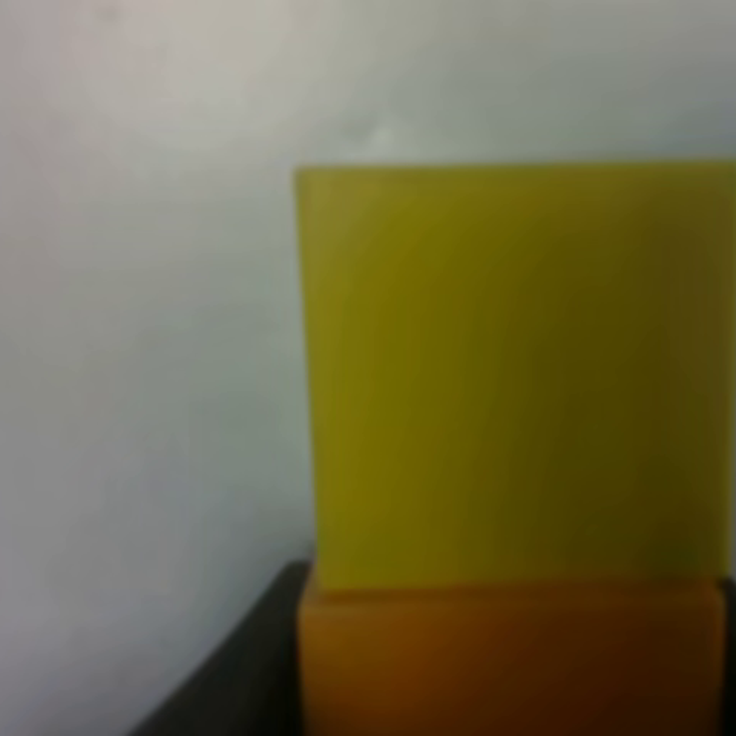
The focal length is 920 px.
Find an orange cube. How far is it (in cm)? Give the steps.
Pixel: (512, 652)
Opposite edges: (299, 657), (724, 657)
Span in pixels = 724 − 299 = 425 px
Physical span ≈ 4.4 cm
Distance = focal length × physical span ÷ span in pixels = 920 × 4.4 ÷ 425 = 9.5 cm
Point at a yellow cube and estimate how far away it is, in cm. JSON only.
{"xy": [522, 368], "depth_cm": 9.6}
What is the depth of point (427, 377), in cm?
9.5
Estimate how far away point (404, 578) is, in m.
0.099
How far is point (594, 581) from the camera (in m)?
0.099
